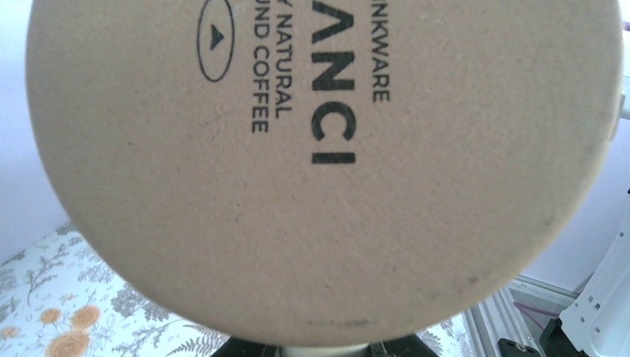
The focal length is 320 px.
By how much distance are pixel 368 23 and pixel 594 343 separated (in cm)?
50.7

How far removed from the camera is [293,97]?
0.176 feet

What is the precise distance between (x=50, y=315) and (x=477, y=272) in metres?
0.520

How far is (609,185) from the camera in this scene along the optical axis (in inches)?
24.61

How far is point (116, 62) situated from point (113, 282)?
0.501 metres

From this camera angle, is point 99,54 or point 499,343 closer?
point 99,54

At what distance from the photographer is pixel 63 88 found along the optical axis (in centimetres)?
6.0

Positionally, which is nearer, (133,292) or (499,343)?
(133,292)

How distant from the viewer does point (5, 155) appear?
0.393 m

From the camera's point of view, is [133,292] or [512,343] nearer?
[133,292]

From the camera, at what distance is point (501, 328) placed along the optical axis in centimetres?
58.1

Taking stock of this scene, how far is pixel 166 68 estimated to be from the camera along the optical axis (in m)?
0.058

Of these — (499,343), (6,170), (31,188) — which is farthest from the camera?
(499,343)

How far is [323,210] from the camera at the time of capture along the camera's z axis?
2.03 inches

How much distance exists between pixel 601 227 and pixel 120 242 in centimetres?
87.2

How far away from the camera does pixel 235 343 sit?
0.199 feet

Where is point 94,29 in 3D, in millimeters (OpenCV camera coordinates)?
(-42, -28, 60)

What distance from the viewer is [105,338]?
39.0cm

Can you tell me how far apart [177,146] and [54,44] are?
0.033 meters

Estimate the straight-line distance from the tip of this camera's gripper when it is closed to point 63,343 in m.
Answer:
0.438

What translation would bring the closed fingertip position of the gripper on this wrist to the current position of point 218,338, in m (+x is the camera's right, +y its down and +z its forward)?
(-0.134, 0.181, 0.334)

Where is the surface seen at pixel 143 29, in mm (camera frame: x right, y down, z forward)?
(-32, -28, 59)

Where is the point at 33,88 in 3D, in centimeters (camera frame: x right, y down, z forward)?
(-5.4, -1.7, 6.1)

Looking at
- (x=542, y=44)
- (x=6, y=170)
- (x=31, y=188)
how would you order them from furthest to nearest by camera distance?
1. (x=31, y=188)
2. (x=6, y=170)
3. (x=542, y=44)

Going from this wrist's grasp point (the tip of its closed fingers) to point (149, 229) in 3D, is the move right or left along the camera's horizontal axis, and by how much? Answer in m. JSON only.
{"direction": "left", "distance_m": 0.031}

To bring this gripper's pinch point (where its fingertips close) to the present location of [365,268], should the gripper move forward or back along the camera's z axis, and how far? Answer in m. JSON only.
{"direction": "back", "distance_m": 0.044}

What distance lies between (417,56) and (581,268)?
88.6 centimetres
